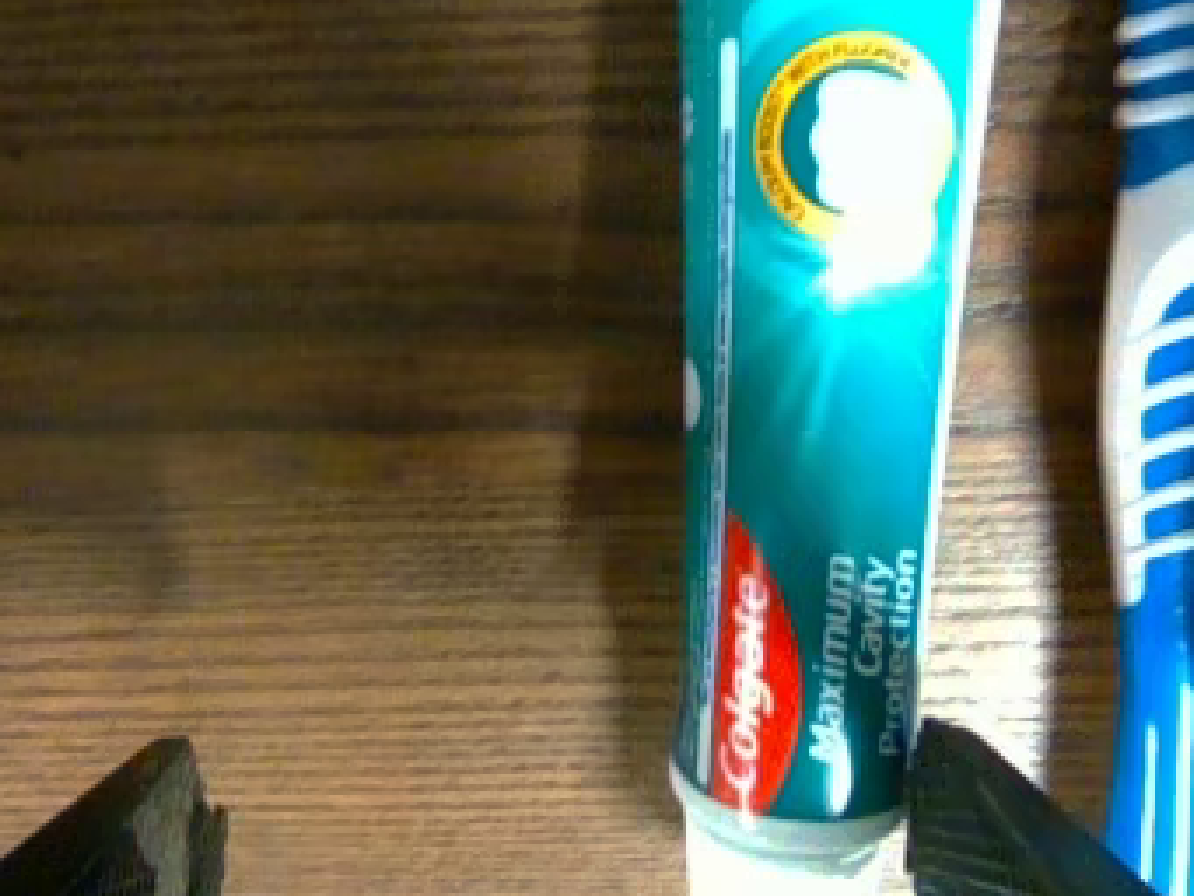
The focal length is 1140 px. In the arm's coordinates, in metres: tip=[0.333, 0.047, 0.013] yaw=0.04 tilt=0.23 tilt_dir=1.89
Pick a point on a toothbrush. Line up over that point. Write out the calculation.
Toothbrush: pixel (1181, 330)
Where the gripper would land: (529, 675)
Gap right in the image ~ 0.053 m
Gap up in the image ~ 0.039 m
Image right, in the arm's axes = (cos(yaw), sin(yaw)) = (cos(0.04), sin(0.04)) = (0.999, 0.040)
Image up, in the arm's axes = (-sin(yaw), cos(yaw)) = (-0.040, 0.999)
Move = gap right * image right + gap up * image up = 0.053 * (0.999, 0.040) + 0.039 * (-0.040, 0.999) = (0.051, 0.041) m
Target = tip + move = (0.333, 0.047) + (0.051, 0.041) = (0.384, 0.088) m
Distance to move = sqrt(0.051**2 + 0.041**2) = 0.065 m
Lined up before the move (within 0.02 m)? 0.065 >= 0.02, so no
